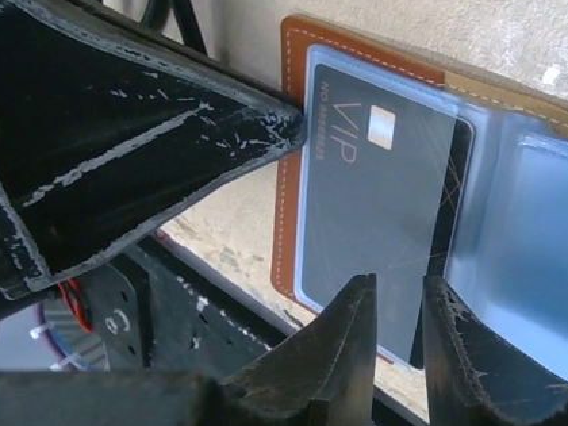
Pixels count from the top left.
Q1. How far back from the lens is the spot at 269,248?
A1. Close to 23.4 cm.

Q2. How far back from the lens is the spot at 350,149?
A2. Close to 17.1 cm.

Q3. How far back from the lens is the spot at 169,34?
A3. Close to 22.2 cm.

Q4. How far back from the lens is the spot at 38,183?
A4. Close to 14.3 cm.

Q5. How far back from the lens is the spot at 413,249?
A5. Close to 16.7 cm.

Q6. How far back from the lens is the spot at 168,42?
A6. Close to 15.7 cm.

